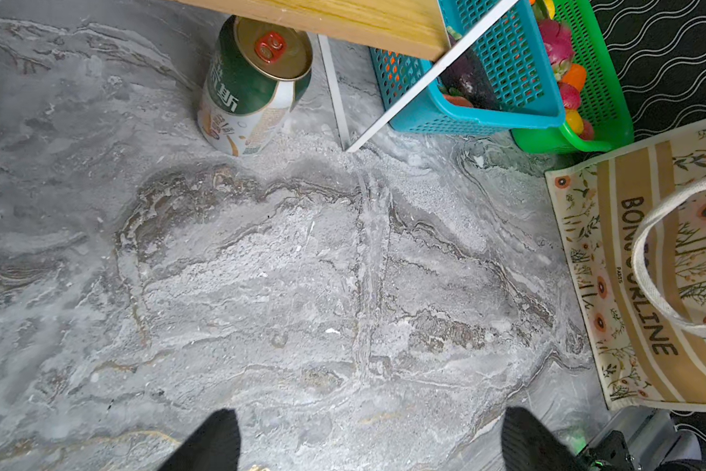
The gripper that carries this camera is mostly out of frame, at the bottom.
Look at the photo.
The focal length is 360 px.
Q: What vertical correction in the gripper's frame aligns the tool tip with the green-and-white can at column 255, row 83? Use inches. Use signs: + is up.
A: 2.3
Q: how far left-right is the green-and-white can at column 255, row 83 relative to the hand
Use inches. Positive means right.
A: -2.9
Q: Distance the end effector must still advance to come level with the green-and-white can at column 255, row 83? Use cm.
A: 18.9
